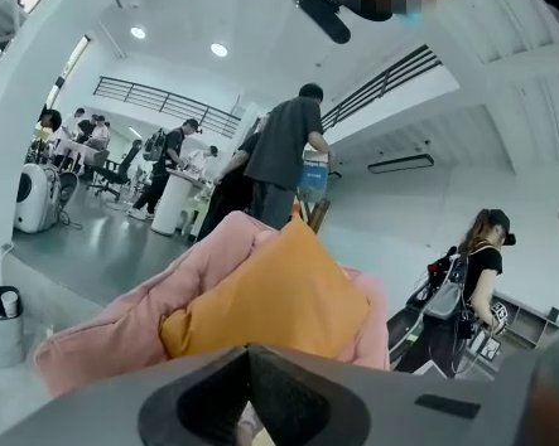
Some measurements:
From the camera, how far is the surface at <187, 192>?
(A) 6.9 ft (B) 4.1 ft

A

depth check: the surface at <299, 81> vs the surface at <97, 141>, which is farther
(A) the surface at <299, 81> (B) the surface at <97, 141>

A

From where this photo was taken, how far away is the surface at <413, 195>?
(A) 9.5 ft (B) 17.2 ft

A

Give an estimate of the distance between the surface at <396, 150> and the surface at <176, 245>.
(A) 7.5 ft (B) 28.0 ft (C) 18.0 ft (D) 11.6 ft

D

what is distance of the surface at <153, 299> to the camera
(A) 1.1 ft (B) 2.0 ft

A

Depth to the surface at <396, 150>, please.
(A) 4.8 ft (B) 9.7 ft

B

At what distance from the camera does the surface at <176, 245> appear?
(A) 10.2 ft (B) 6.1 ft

B

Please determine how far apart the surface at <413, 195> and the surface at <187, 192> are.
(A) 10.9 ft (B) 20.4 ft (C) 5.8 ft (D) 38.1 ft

A

